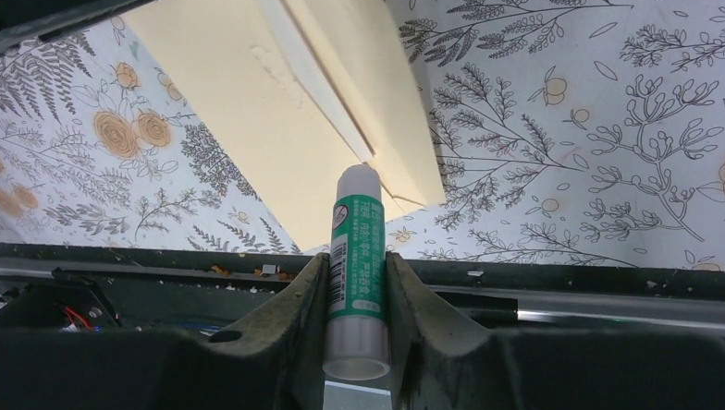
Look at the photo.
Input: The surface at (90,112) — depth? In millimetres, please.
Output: 303 millimetres
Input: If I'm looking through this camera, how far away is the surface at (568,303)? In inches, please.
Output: 10.7 inches
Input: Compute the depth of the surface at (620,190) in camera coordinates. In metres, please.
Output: 0.217 metres
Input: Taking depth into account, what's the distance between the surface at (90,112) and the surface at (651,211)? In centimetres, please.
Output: 38.4 centimetres
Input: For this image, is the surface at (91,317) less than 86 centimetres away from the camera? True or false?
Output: True
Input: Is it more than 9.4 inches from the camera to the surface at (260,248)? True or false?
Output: True
